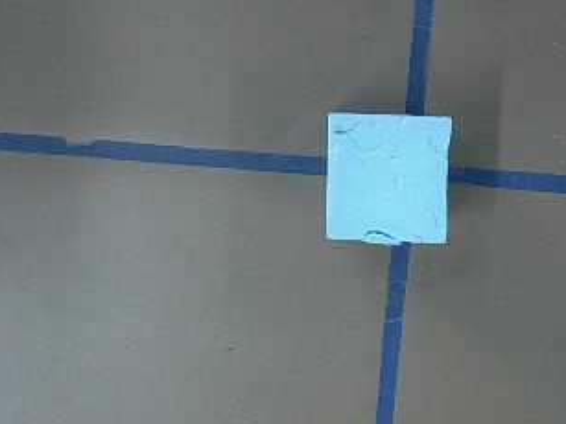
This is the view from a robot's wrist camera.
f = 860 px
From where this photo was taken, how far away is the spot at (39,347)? 0.502 metres
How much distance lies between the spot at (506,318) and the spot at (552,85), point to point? 0.130 metres
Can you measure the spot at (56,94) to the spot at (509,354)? 0.292 metres
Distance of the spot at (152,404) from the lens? 0.502 metres
